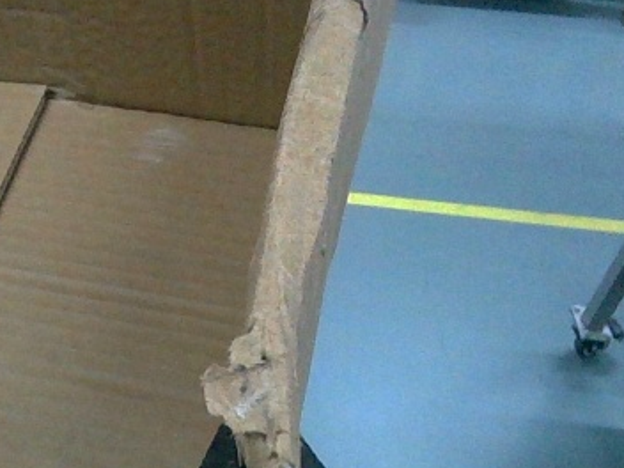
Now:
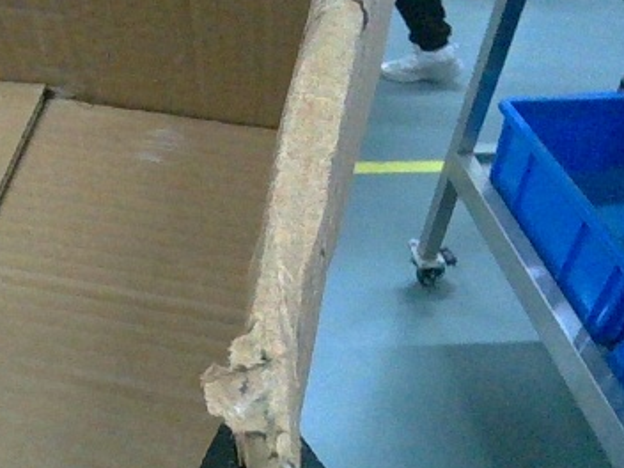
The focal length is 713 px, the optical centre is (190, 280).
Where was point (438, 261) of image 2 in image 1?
[604, 333]
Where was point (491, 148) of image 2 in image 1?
out of view
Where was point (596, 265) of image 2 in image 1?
out of view
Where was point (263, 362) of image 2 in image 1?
moved
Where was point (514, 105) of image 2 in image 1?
out of view
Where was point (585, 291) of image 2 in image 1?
out of view
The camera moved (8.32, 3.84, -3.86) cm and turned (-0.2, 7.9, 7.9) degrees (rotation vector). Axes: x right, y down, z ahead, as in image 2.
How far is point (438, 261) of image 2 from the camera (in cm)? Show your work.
In image 1: (604, 333)
Lens distortion: small
Without the rotation = (604, 333) rotated by (0.2, -7.9, -7.9) degrees = (485, 280)
Shift in x = 485 - 438 = 47 px
Pixels from centre = 485 - 190 = 295 px
Depth = (focal length * move right - pixels from centre * move ahead) / shift = (713 * 8.32 - 295 * (-3.86)) / 47 = (5932.16 - (-1138.7)) / 47 = 7070.86 / 47 = 150.4 cm
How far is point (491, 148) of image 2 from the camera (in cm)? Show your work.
In image 1: out of view, so can't triangulate
Depth by eye ≈ 129.0 cm
